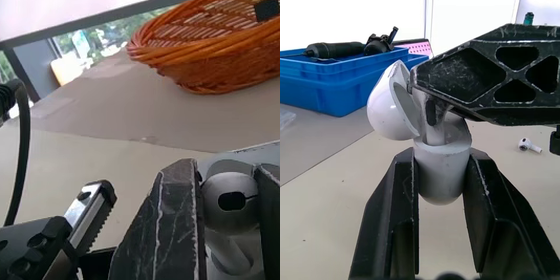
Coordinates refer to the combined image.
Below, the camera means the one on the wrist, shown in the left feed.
Checking: how far is the smooth white earbud at (227,197) from my camera right now?
92 millimetres.
What's the z-distance of the surface at (237,199) from the camera?
91 millimetres.
I'm wondering how far the smooth white earbud at (227,197) is from the surface at (220,253).
17 millimetres.
Compute the depth of the surface at (272,198) in camera coordinates.
80 millimetres.
closer to camera: the surface at (220,253) or the surface at (55,7)?
The surface at (220,253).
